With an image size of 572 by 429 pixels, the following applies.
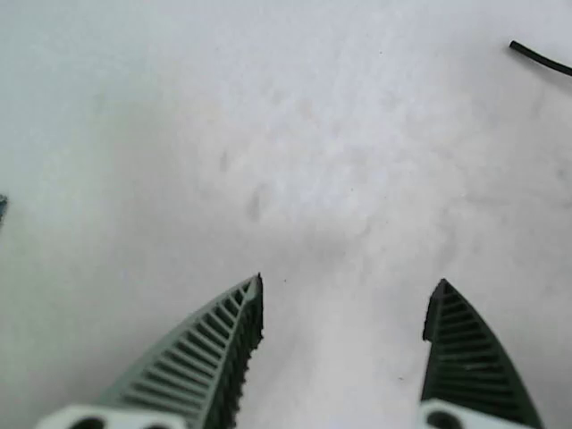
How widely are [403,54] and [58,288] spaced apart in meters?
0.20

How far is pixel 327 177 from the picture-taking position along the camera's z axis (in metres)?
0.18

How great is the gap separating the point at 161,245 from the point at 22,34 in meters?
0.16

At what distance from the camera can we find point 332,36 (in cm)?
20.6

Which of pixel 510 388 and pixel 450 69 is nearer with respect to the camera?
pixel 510 388

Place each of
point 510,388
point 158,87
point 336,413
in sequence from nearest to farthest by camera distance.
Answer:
point 510,388
point 336,413
point 158,87

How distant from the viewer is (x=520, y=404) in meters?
0.08

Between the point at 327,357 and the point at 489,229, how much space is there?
86 mm

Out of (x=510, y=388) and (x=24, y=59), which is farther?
(x=24, y=59)

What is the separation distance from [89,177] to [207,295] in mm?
86

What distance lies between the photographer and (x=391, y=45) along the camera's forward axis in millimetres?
201

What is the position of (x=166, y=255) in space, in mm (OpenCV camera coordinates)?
(-55, 18, 183)

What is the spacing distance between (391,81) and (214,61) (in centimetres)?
9.0

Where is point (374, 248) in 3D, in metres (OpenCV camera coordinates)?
(0.037, 0.014, 0.173)

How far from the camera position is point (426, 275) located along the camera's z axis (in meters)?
0.17

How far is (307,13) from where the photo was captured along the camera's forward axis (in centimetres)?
21.2

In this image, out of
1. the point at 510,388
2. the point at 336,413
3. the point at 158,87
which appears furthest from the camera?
the point at 158,87

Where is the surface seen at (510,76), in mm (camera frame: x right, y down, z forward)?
(104, -64, 188)

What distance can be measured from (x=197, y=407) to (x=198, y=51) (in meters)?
0.18

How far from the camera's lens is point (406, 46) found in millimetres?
199

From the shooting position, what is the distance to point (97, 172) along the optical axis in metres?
0.20

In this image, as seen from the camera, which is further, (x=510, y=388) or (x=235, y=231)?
(x=235, y=231)

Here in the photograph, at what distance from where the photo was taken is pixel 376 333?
6.41 inches
